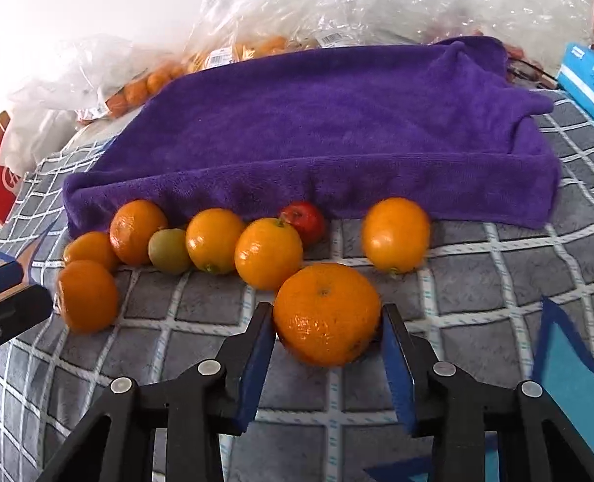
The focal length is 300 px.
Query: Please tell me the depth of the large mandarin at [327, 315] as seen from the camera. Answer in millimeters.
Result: Depth: 98 millimeters.
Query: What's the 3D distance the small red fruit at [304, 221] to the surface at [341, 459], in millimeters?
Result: That's roughly 108 millimeters.
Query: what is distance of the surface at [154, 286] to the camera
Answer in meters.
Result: 0.160 meters.
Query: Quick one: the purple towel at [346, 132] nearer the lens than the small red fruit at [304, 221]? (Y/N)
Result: N
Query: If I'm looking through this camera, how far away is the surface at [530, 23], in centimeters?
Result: Somewhere near 22.7 centimeters.
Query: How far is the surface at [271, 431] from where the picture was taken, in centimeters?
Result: 9.9 centimeters.
